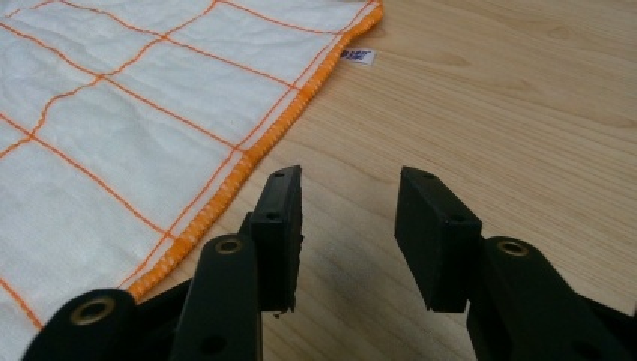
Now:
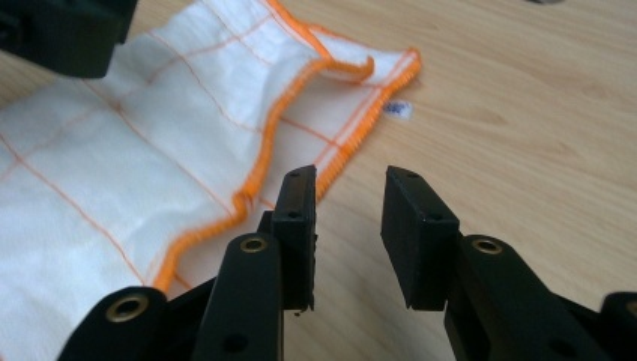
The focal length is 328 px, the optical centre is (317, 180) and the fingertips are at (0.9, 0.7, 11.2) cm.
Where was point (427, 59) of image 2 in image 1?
[389, 8]
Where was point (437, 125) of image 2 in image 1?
[399, 68]
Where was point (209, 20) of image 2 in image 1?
out of view
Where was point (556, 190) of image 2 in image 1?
[516, 123]
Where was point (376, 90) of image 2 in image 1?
[337, 36]
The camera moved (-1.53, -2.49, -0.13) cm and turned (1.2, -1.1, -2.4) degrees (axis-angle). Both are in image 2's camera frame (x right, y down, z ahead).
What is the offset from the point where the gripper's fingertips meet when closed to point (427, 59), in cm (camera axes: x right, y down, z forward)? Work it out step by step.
Same point in image 1: (389, 8)
Lens distortion: small
With the camera's turn undone = (389, 8) rotated by (-1.2, 1.1, 2.4) degrees = (402, 19)
Shift in y = 19 - 59 = -40 px
Pixels from centre = 19 - 180 = -161 px
Depth = (focal length * move down - pixels from centre * move ahead) / shift = (328 * (-2.49) - (-161) * (-0.13)) / (-40) = (-816.72 - 20.93) / (-40) = -837.65 / (-40) = 20.9 cm
Right of the camera = (x - centre x) * depth / focal length = (427 - 317) * 20.9 / 328 = 7.0 cm
Down from the camera = (y - centre y) * depth / focal length = (59 - 180) * 20.9 / 328 = -7.7 cm
From the fingertips = (right, down, depth) - fingertips = (7.0, -7.7, 20.9) - (0.9, 0.7, 11.2) = (6.1, -8.4, 9.7) cm
Is that point where the fingertips would close? no
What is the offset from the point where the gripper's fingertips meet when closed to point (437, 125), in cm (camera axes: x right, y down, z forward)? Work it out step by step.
Same point in image 1: (399, 68)
Lens distortion: small
With the camera's turn undone = (399, 68) rotated by (-1.2, 1.1, 2.4) degrees = (410, 79)
Shift in y = 79 - 125 = -46 px
Pixels from centre = 79 - 180 = -101 px
Depth = (focal length * move down - pixels from centre * move ahead) / shift = (328 * (-2.49) - (-101) * (-0.13)) / (-46) = (-816.72 - 13.13) / (-46) = -829.85 / (-46) = 18.0 cm
Right of the camera = (x - centre x) * depth / focal length = (437 - 317) * 18.0 / 328 = 6.6 cm
Down from the camera = (y - centre y) * depth / focal length = (125 - 180) * 18.0 / 328 = -3.0 cm
From the fingertips = (right, down, depth) - fingertips = (6.6, -3.0, 18.0) - (0.9, 0.7, 11.2) = (5.7, -3.7, 6.8) cm
Is that point where the fingertips would close? no
